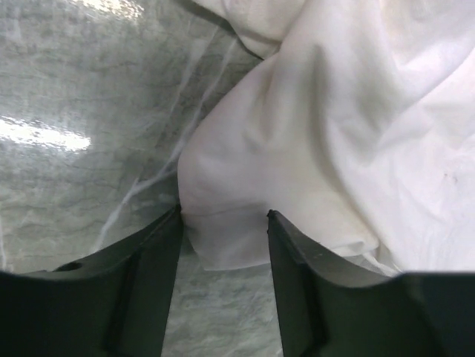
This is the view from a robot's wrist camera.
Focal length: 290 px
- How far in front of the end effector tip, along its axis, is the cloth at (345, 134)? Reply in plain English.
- In the pointing direction, the distance still to close between the jaws and the cloth at (345, 134) is 17 millimeters.
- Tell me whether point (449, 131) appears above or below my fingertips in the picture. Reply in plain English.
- Point (449, 131) appears above the fingertips in the picture.
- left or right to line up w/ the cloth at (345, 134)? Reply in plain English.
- Relative to my fingers, the cloth at (345, 134) is on my right.
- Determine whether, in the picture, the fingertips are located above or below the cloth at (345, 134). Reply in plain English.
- The fingertips appear below the cloth at (345, 134) in the picture.
